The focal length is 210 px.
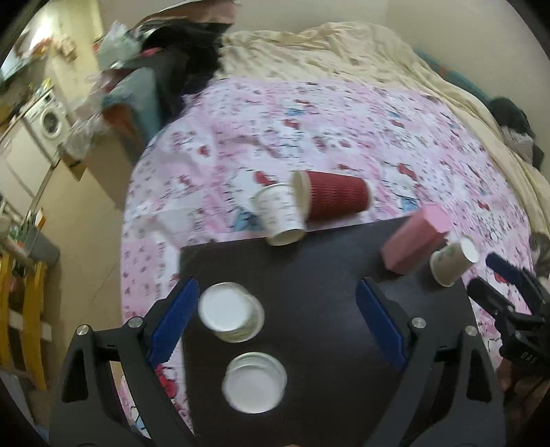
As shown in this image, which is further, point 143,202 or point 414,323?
point 143,202

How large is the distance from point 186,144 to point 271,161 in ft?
0.602

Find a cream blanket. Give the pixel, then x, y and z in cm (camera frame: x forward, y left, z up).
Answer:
(344, 52), at (89.7, -39.5, 98.2)

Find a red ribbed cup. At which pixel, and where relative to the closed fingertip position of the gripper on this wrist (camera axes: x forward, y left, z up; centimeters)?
(333, 196), offset (17.4, -8.5, 7.1)

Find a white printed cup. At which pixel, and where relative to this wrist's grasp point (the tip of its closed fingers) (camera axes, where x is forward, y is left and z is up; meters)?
(282, 215), offset (0.153, -0.008, 0.042)

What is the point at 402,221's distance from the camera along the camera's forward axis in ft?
1.163

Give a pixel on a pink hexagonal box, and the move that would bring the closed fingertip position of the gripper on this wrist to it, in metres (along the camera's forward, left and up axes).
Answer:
(416, 237), offset (0.098, -0.180, 0.013)

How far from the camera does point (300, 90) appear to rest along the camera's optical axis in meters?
0.636

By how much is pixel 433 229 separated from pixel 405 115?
22.24 inches

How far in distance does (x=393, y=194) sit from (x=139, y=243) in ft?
1.639

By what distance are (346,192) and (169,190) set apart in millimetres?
311

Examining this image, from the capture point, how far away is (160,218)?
0.324 meters

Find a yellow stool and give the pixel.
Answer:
(28,309)

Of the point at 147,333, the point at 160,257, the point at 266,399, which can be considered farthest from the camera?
the point at 160,257

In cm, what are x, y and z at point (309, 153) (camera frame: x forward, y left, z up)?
(45.3, -7.3, 14.9)

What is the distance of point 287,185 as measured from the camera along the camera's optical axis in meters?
0.308

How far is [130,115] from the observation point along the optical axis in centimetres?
30.4

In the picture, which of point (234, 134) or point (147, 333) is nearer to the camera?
point (147, 333)

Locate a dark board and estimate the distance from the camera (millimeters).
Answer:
[309, 292], 282 millimeters

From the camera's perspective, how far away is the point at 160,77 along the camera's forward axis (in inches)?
15.59

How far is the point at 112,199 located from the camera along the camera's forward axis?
0.766 metres

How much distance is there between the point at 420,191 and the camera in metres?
0.388

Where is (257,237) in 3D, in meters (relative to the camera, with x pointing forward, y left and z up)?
(0.330, 0.030, -0.026)
